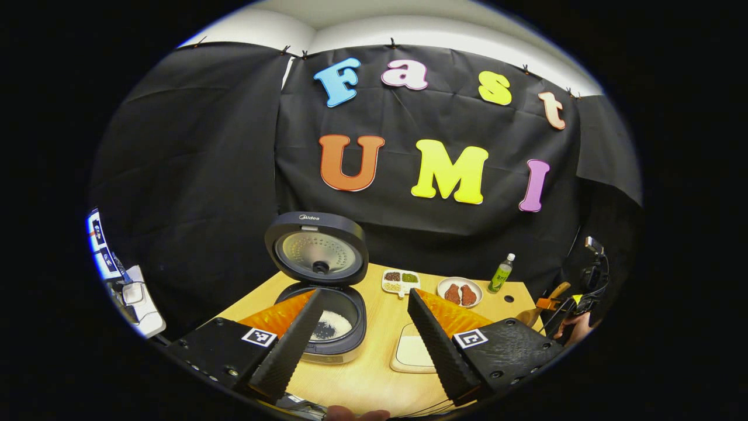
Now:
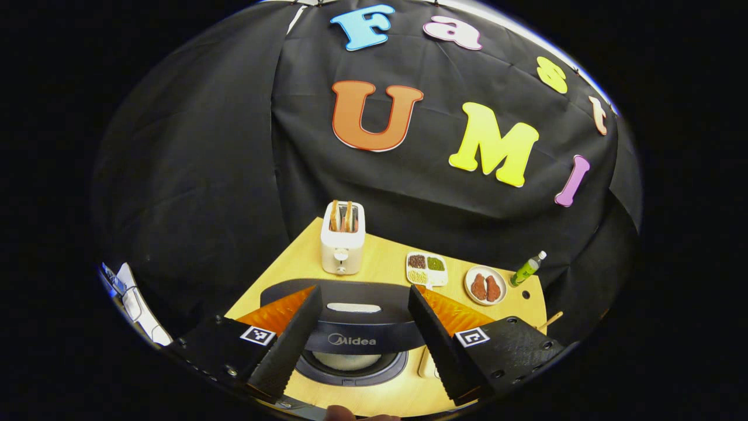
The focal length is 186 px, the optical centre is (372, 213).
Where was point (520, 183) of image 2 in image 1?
[479, 200]
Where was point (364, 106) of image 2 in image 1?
[343, 155]
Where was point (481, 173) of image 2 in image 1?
[441, 198]
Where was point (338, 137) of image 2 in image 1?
[325, 182]
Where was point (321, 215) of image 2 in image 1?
hidden
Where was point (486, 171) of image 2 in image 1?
[444, 195]
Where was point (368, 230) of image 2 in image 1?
hidden
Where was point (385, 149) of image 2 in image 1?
[361, 188]
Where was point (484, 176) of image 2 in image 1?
[444, 200]
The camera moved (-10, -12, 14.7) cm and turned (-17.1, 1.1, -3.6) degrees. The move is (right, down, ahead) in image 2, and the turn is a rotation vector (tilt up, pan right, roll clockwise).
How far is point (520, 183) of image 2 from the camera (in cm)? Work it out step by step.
Same point in image 1: (479, 200)
Lens distortion: too large to triangulate
Depth by eye ≈ 54.7 cm
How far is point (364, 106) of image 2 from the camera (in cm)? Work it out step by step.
Same point in image 1: (343, 155)
Lens distortion: too large to triangulate
Depth by eye ≈ 55.3 cm
